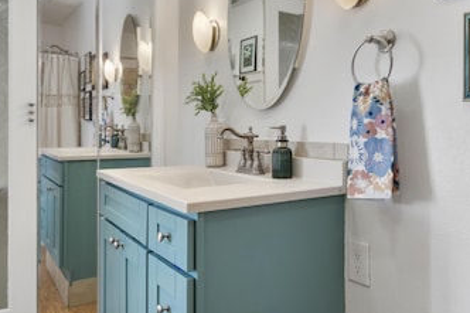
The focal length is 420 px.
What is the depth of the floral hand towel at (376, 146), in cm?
128.9
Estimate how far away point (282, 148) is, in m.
1.639
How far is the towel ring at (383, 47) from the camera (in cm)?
135.2
